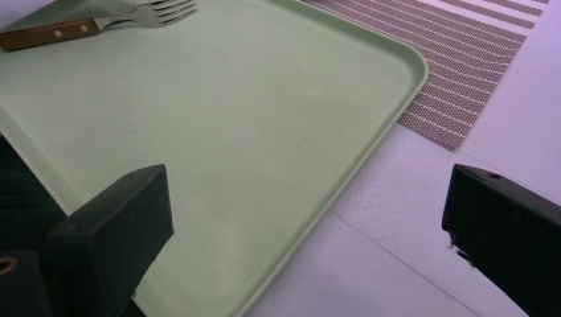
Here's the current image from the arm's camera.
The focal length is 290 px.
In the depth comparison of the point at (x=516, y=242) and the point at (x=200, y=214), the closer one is the point at (x=516, y=242).
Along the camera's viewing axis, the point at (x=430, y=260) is seventeen centimetres out.
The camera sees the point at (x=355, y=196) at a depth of nineteen centimetres.
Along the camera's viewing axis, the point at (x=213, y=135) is twenty-two centimetres out.
